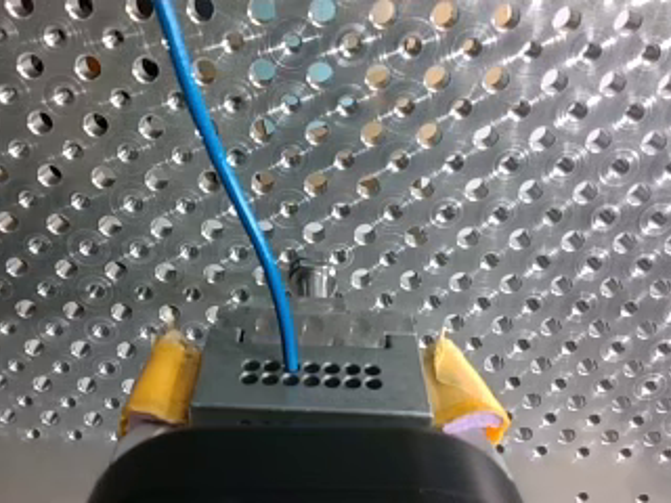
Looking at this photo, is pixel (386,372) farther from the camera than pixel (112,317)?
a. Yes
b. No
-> b
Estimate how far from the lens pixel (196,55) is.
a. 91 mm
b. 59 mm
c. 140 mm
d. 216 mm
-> d
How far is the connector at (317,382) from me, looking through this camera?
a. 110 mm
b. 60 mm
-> a
